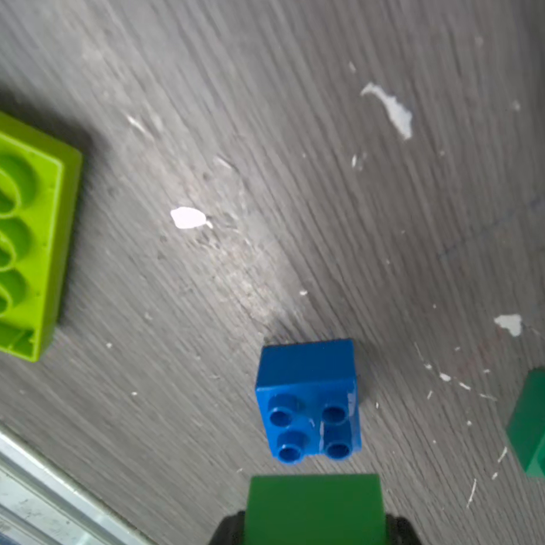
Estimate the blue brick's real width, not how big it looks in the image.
I'd estimate 0.031 metres.
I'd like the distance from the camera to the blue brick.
Looks like 0.122 metres.
